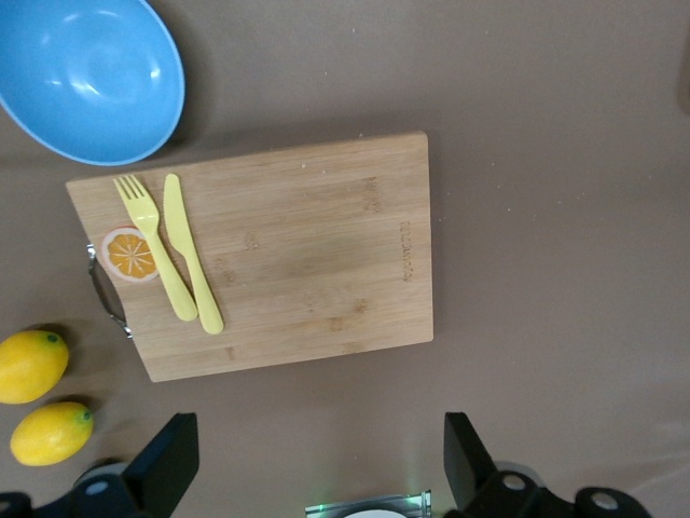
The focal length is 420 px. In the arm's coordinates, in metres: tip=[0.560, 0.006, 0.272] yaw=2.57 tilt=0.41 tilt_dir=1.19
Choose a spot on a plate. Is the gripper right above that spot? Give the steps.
Plate: at (92, 76)
Where the gripper would land: (313, 198)
Offset right in the image ≈ -0.172 m
Offset up in the image ≈ 0.110 m
Image right, in the arm's axes = (cos(yaw), sin(yaw)) = (cos(2.57), sin(2.57)) = (-0.841, 0.541)
Image up, in the arm's axes = (-sin(yaw), cos(yaw)) = (-0.541, -0.841)
Move = offset right × image right + offset up × image up = -0.172 × (-0.841, 0.541) + 0.110 × (-0.541, -0.841) = (0.085, -0.186) m
New position = tip + move = (0.560, 0.006) + (0.085, -0.186) = (0.645, -0.180) m
Length of the move = √(0.085² + (-0.186)²) = 0.205 m
Lined up (within 0.02 m)? 0.205 ≥ 0.02, so no
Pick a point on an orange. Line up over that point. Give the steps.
Orange: at (125, 254)
Where the gripper would land: (313, 198)
Offset right in the image ≈ -0.182 m
Offset up in the image ≈ -0.044 m
Image right, in the arm's axes = (cos(yaw), sin(yaw)) = (cos(2.57), sin(2.57)) = (-0.841, 0.541)
Image up, in the arm's axes = (-sin(yaw), cos(yaw)) = (-0.541, -0.841)
Move = offset right × image right + offset up × image up = -0.182 × (-0.841, 0.541) + (-0.044) × (-0.541, -0.841) = (0.177, -0.061) m
New position = tip + move = (0.560, 0.006) + (0.177, -0.061) = (0.737, -0.055) m
Length of the move = √(0.177² + (-0.061)²) = 0.187 m
Lined up before moving (within 0.02 m)? 0.187 ≥ 0.02, so no
